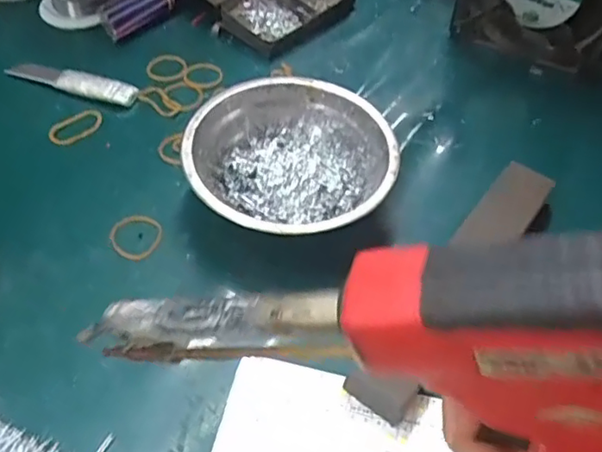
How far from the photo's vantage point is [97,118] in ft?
1.387

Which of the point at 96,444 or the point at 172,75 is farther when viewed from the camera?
the point at 172,75

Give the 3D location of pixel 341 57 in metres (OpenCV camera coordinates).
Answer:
(0.033, -0.136, 0.482)

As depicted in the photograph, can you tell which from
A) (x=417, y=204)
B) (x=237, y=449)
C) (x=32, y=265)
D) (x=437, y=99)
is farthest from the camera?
(x=437, y=99)

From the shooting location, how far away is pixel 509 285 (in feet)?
0.455

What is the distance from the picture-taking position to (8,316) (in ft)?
1.060

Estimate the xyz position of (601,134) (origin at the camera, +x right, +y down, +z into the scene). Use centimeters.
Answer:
(25.3, -7.7, 50.4)

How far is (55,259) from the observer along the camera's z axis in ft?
1.142

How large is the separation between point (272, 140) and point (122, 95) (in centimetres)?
11.8

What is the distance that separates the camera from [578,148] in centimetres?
51.7

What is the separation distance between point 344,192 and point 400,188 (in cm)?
3.8

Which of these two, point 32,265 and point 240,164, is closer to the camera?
point 32,265

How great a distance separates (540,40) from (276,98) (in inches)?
8.77

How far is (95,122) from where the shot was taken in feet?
1.380

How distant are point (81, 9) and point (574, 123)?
42.1 centimetres

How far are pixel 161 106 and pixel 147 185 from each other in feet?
0.257

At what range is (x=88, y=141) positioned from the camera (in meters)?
0.413

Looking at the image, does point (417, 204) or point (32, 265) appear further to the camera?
point (417, 204)

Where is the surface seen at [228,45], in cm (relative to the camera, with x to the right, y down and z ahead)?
(-6.0, -14.9, 49.3)

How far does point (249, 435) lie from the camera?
0.920 ft

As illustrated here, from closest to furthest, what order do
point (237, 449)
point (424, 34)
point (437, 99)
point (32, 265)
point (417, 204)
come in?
point (237, 449)
point (32, 265)
point (417, 204)
point (437, 99)
point (424, 34)

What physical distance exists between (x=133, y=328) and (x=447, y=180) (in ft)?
0.868

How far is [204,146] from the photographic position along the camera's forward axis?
37.2cm
